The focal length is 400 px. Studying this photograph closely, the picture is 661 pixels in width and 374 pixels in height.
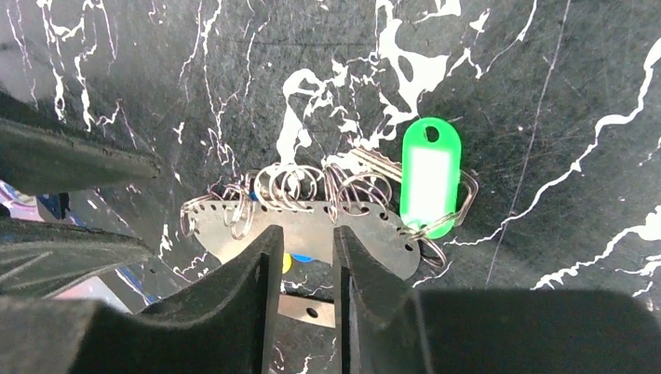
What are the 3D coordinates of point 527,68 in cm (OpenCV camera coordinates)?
(6.1, -3.7, 12.4)

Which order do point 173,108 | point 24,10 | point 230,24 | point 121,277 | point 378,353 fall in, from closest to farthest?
point 378,353 → point 230,24 → point 173,108 → point 24,10 → point 121,277

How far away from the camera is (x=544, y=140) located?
13.0cm

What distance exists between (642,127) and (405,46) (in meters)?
0.076

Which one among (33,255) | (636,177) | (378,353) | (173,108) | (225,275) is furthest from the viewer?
(173,108)

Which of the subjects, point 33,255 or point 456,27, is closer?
point 456,27

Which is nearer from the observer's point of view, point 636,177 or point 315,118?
point 636,177

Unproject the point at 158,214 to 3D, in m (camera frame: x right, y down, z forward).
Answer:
(-0.125, 0.020, 0.292)

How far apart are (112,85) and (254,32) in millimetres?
133

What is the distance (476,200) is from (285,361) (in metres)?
0.193

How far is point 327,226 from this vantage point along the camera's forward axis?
7.78 inches

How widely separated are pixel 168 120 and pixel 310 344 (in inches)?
6.38

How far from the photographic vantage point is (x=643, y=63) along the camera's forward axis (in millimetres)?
109

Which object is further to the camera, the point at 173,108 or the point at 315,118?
the point at 173,108

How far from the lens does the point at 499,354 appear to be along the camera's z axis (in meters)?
0.031

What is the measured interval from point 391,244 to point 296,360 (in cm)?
13.6

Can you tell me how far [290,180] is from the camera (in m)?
0.202

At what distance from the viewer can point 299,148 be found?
0.190 metres

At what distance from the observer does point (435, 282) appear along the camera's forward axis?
178 mm

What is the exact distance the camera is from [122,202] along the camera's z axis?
1.040 ft

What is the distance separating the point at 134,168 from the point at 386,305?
0.504ft

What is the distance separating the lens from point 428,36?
0.137 meters

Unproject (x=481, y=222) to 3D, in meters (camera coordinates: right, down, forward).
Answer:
(0.058, 0.014, 0.154)
